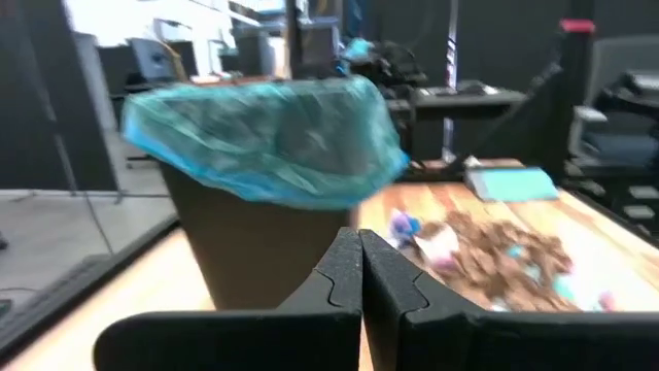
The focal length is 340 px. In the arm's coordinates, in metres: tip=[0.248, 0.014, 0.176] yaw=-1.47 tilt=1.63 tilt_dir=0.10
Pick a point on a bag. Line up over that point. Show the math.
Bag: at (289, 142)
Spot straight below the gripper: below the picture
Gap right in the picture ≈ -0.041 m
Gap up in the picture ≈ 0.141 m
Picture right, in the arm's axes = (cos(yaw), sin(yaw)) = (cos(-1.47), sin(-1.47)) = (0.101, -0.995)
Picture up, in the arm's axes = (-sin(yaw), cos(yaw)) = (0.995, 0.101)
Move = gap right × picture right + gap up × picture up = -0.041 × (0.101, -0.995) + 0.141 × (0.995, 0.101) = (0.136, 0.055) m
Target = tip + move = (0.248, 0.014) + (0.136, 0.055) = (0.384, 0.069) m
Length of the move = √(0.136² + 0.055²) = 0.147 m
Already lined up (within 0.02 m)? 0.147 ≥ 0.02, so no
